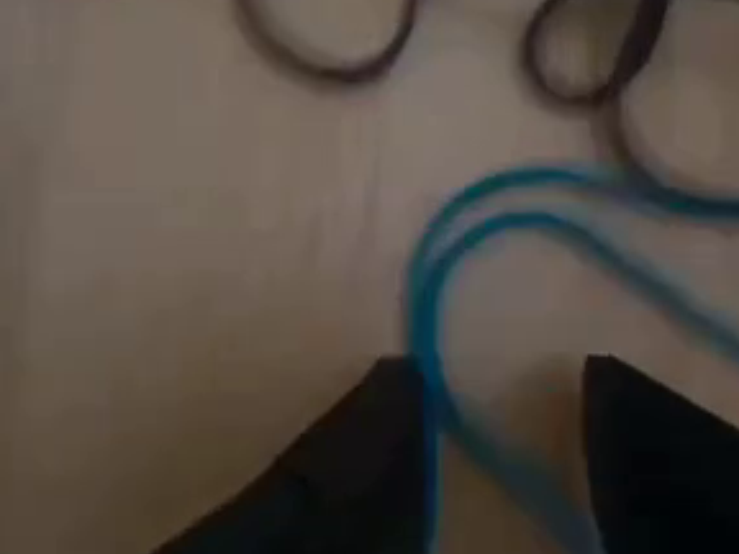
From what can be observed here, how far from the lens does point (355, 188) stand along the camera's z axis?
0.10 m

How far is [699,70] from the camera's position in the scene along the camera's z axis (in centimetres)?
11.2

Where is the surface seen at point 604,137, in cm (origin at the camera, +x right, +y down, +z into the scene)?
(3.2, -1.9, 10.9)

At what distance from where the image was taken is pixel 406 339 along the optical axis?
10.4cm

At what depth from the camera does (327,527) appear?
2.53 inches

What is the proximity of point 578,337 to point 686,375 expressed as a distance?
1.6 cm

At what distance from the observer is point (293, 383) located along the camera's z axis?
102 millimetres

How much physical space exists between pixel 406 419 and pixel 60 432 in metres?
0.04

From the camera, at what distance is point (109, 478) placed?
0.10 m

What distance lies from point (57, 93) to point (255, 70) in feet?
0.08

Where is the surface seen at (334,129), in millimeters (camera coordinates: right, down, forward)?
(-4, -19, 105)

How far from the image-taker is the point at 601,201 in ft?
0.36

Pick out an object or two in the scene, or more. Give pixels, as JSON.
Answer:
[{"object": "blue-teal rubber band", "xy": [658, 291]}]

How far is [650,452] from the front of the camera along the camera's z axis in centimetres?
8.4

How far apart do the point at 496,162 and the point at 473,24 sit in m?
0.02
